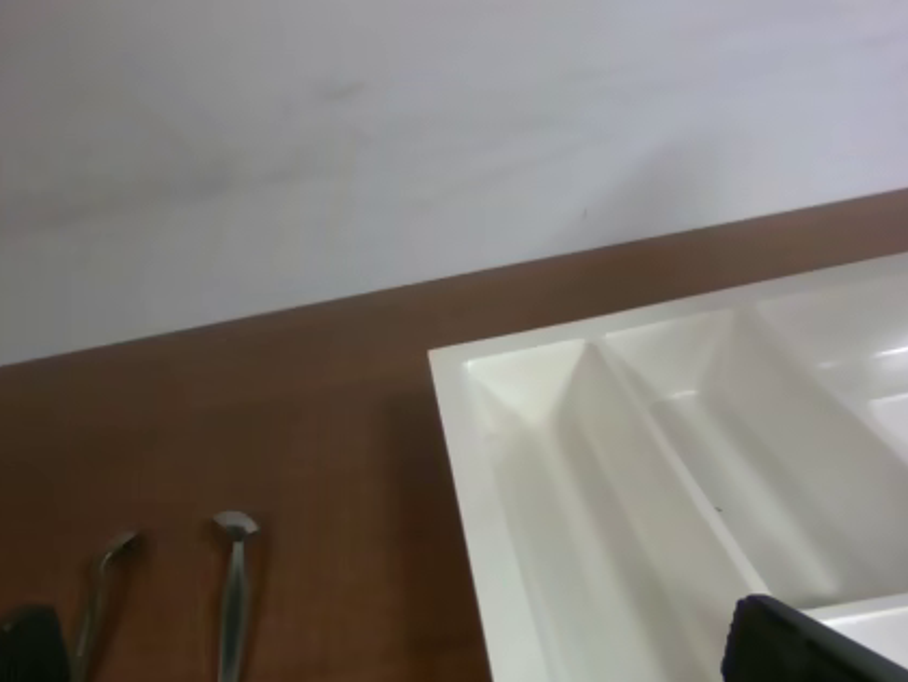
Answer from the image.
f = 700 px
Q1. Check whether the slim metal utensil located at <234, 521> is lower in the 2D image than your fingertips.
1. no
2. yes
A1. 1. no

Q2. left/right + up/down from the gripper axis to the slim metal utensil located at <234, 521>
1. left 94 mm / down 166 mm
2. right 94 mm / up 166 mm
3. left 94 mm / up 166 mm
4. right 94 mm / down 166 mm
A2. 1. left 94 mm / down 166 mm

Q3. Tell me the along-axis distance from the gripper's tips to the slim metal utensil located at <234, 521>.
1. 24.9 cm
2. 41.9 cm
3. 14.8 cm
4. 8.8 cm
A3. 1. 24.9 cm

